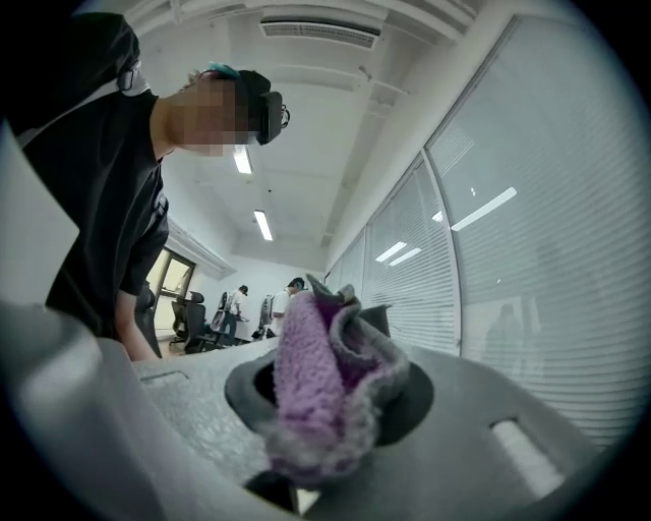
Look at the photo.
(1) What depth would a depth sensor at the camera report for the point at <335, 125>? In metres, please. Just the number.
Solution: 1.66
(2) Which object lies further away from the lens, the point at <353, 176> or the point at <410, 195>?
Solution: point at <353, 176>
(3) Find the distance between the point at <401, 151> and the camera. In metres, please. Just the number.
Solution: 1.14
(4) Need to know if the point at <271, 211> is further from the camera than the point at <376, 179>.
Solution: yes
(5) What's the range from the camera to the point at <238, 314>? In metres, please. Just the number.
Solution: 3.30
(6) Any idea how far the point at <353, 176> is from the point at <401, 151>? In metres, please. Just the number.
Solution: 1.37
